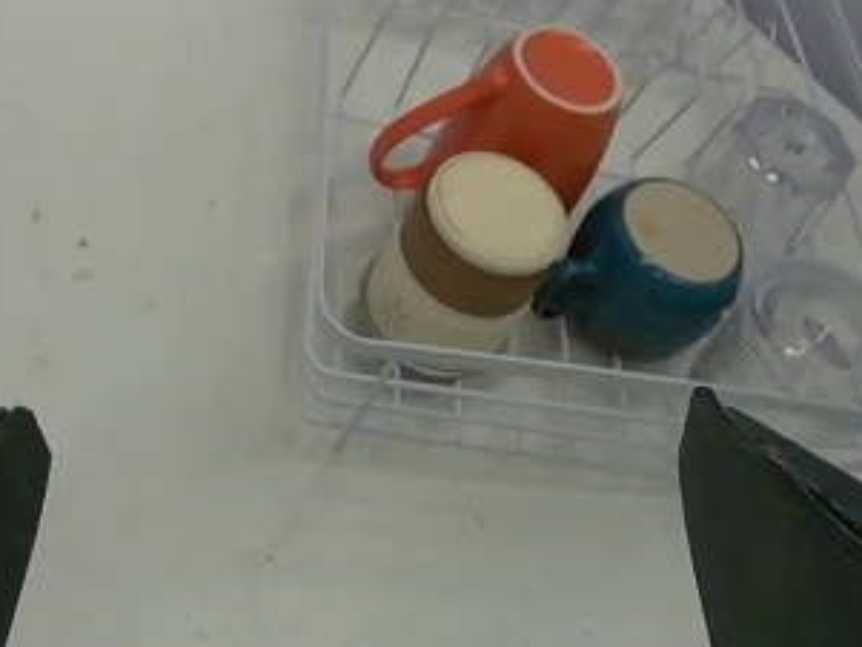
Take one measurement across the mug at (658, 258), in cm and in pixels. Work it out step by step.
Real size ≈ 9.0 cm
Endpoints: (601, 347), (700, 195)
Apparent size = sqrt((700 - 601)^2 + (347 - 195)^2) = 181 px
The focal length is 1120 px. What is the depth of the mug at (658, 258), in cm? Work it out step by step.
Depth = focal length * real size / apparent size = 1120 * 9.0 / 181 = 55.7 cm
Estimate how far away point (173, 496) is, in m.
0.478
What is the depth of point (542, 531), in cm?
52.2
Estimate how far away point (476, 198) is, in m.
0.482
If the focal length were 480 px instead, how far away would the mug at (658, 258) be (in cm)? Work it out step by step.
Depth = focal length * real size / apparent size = 480 * 9.0 / 181 = 23.9 cm
